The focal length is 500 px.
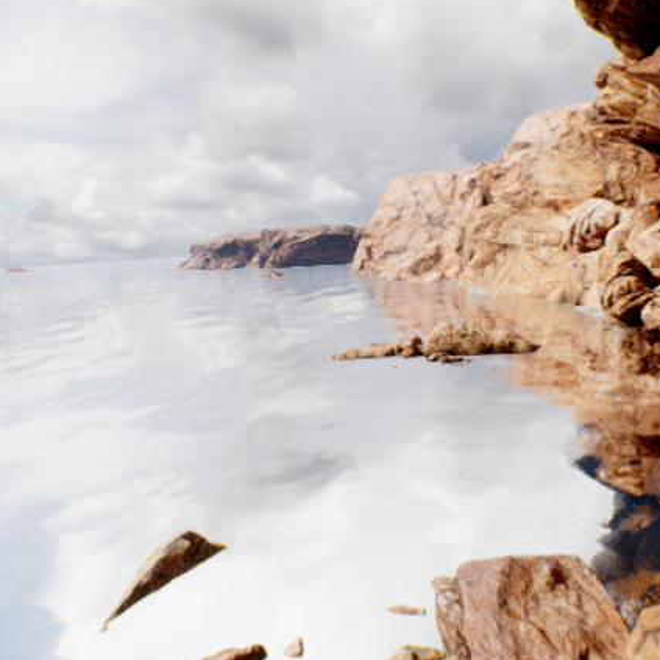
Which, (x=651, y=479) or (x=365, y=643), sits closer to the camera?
(x=365, y=643)

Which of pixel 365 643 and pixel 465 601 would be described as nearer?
pixel 465 601

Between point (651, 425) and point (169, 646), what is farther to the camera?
point (651, 425)

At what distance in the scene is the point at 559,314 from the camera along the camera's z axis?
57.7 metres

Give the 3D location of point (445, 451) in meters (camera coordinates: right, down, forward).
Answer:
(5.56, 5.61, 24.49)

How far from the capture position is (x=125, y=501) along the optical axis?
22.2m

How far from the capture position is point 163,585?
16.8 m

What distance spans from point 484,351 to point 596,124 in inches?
1824

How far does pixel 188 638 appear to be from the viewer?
47.9ft

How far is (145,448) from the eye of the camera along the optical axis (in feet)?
90.0

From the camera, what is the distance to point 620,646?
1179 centimetres

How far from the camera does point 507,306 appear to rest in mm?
65621

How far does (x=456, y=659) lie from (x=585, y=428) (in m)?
17.6

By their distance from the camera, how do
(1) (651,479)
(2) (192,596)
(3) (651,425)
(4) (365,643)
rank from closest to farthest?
(4) (365,643) → (2) (192,596) → (1) (651,479) → (3) (651,425)

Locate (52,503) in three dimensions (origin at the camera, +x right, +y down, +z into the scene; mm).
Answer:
(-11586, 7058, 22483)

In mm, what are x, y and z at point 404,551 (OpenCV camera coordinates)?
(2530, 7158, 17471)

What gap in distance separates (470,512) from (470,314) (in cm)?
4471

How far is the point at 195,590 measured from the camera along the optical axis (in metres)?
16.4

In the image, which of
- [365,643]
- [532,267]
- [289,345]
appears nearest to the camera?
[365,643]

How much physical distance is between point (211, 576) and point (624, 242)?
5975 cm

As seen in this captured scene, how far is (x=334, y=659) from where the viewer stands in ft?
44.4

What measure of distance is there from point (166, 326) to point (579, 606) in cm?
6150

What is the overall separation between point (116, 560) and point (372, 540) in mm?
8677
